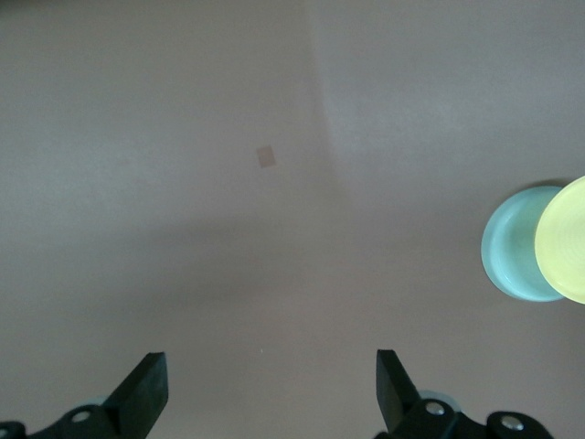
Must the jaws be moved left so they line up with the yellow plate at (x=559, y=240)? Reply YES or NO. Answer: NO
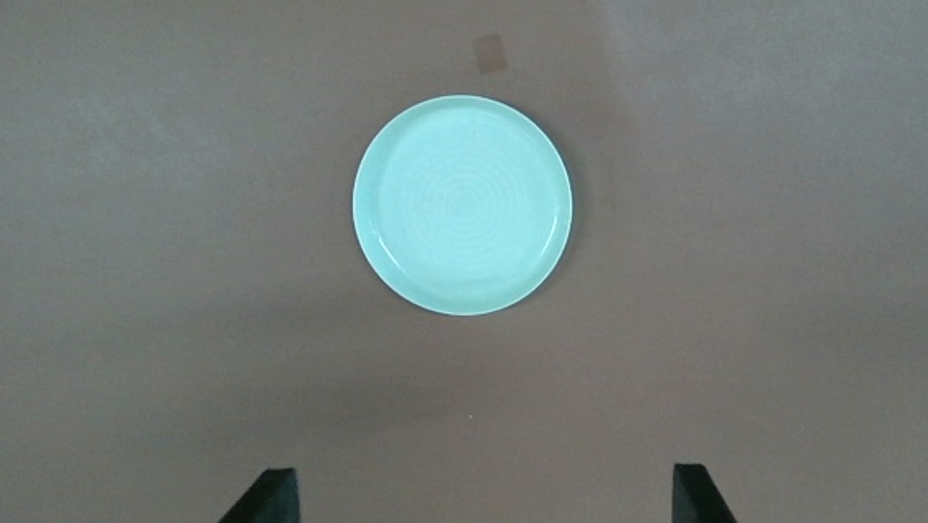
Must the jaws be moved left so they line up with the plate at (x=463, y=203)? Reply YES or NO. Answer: YES
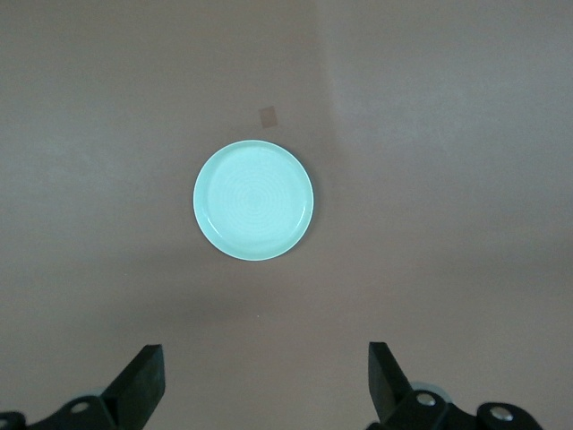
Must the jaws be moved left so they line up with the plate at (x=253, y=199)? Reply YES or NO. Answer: YES
